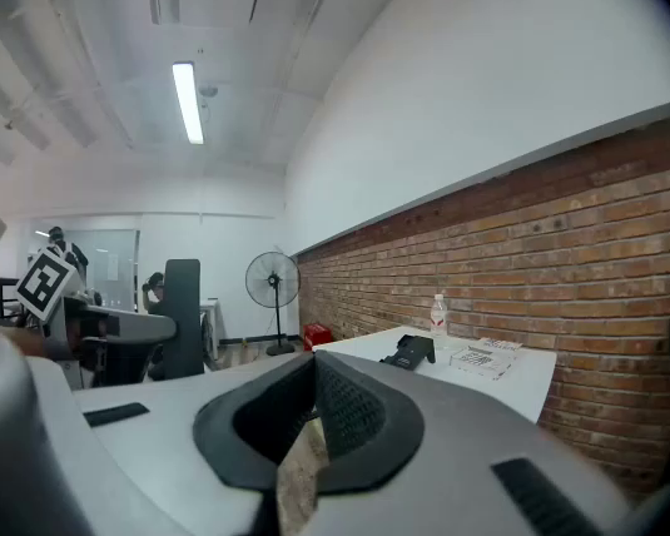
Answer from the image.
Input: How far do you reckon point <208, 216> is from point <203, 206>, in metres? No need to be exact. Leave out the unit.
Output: 0.2
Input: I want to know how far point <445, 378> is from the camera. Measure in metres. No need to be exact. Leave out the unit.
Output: 0.5
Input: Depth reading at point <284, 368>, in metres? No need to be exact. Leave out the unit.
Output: 0.1
